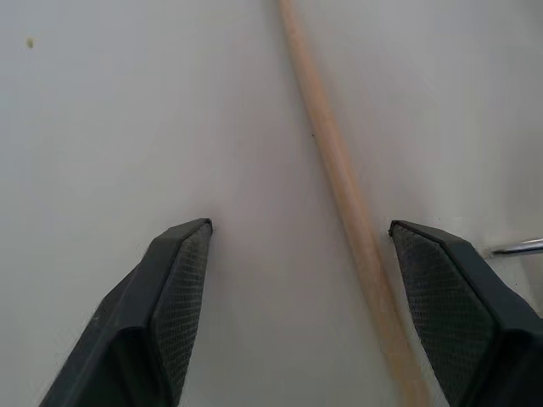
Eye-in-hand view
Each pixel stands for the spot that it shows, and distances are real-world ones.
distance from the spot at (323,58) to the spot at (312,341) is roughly 9.5 centimeters
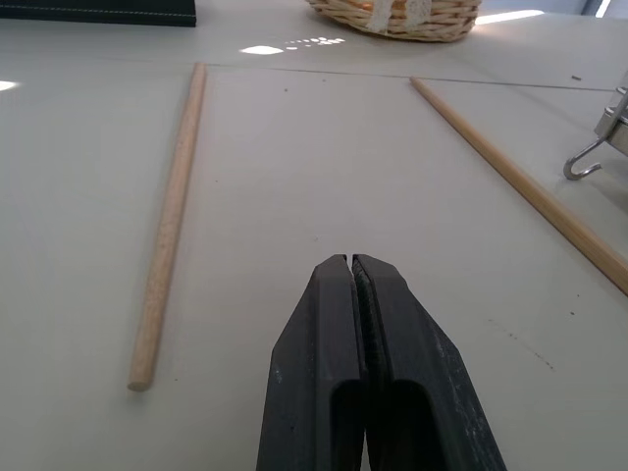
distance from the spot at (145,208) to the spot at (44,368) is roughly 6.7 centimeters
